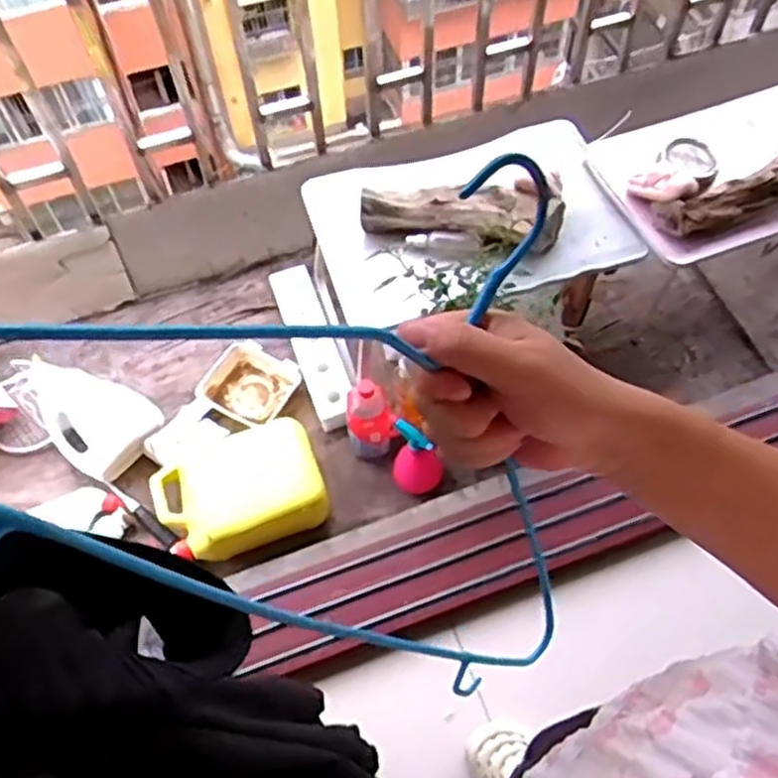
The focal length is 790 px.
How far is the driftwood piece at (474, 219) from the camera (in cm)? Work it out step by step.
Endpoints: (360, 201), (562, 225)
Real span: about 37.5 cm
Span in pixels = sqrt((562 - 360)^2 + (225 - 201)^2) = 203 px
Distance = focal length * real span / span in pixels = 790 * 37.5 / 203 = 145.9 cm
